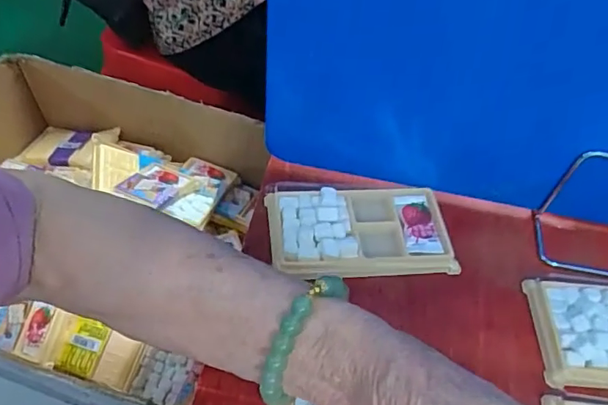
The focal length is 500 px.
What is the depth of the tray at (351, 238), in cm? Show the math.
Edges: (269, 235), (446, 228)
Actual span ≈ 13.4 cm
Span in pixels = √((446 − 269)² + (235 − 228)²) = 177 px
Depth = focal length × actual span ÷ span in pixels = 500 × 13.4 ÷ 177 = 37.9 cm
